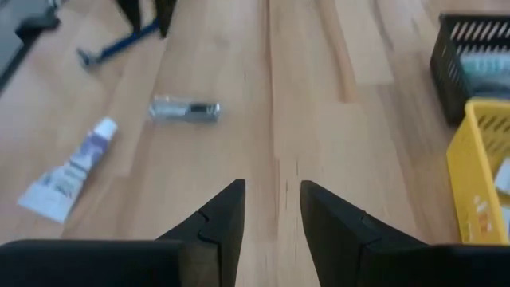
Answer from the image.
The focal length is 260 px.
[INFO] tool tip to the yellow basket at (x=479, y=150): 154 millimetres
